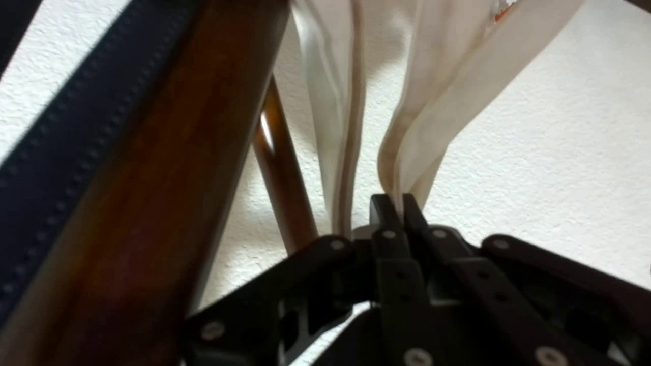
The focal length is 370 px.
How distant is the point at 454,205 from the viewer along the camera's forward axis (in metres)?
0.44

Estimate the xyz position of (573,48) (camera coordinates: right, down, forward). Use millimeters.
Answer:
(472, -261, 718)

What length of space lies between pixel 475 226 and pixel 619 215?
0.863 feet

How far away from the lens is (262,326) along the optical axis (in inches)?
3.44

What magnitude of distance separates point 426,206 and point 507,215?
113 millimetres

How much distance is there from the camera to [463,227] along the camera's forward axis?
426 millimetres

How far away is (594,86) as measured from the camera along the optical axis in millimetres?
675

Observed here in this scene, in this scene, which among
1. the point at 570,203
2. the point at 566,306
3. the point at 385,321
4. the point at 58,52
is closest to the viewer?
the point at 385,321

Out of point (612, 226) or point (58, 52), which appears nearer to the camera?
point (58, 52)

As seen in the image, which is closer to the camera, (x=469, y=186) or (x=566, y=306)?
(x=566, y=306)

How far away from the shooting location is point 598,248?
0.49 metres

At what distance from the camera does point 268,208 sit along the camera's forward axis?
375 millimetres

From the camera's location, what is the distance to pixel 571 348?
0.07 m

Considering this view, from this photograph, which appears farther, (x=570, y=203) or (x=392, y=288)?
(x=570, y=203)

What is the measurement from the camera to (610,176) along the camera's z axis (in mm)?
567

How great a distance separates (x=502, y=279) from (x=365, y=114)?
0.38 m

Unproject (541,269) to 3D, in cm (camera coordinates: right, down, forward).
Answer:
(6.1, 2.5, 10.8)

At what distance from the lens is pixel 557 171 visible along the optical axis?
52.8 centimetres

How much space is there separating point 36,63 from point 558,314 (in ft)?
1.44

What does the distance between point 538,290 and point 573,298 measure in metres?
0.01

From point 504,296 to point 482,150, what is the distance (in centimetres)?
44.1

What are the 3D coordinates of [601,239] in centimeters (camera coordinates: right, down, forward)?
(36.3, 7.4, 49.5)

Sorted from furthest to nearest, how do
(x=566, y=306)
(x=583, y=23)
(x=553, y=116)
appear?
1. (x=583, y=23)
2. (x=553, y=116)
3. (x=566, y=306)
